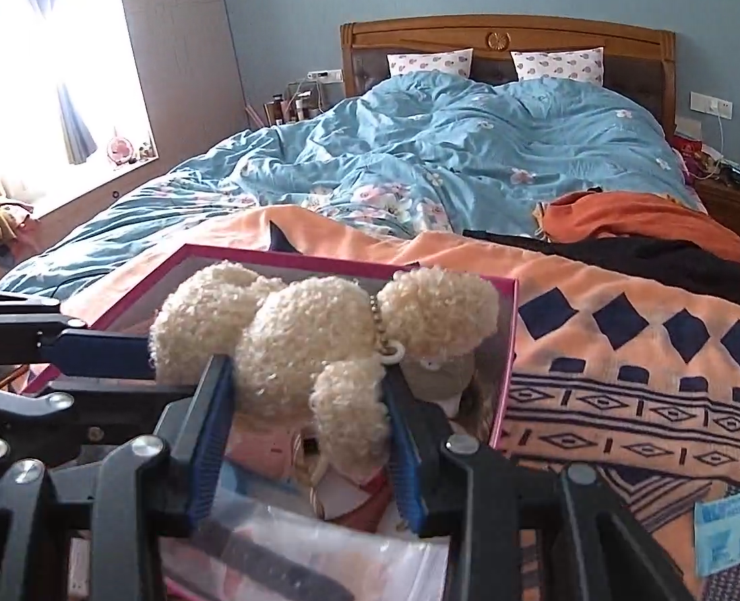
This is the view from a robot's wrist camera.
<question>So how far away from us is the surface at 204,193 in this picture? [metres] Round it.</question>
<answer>Roughly 1.17 m.</answer>
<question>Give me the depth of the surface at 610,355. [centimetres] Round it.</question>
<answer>The camera is 35 cm from the surface at 610,355.</answer>
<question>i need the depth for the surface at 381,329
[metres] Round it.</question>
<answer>Its depth is about 0.12 m.</answer>
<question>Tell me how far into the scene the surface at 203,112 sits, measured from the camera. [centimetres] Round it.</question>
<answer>The surface at 203,112 sits about 252 cm away.</answer>
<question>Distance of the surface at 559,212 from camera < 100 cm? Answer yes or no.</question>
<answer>Yes.</answer>
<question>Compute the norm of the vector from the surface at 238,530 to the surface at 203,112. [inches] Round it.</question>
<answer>About 116 in apart.</answer>
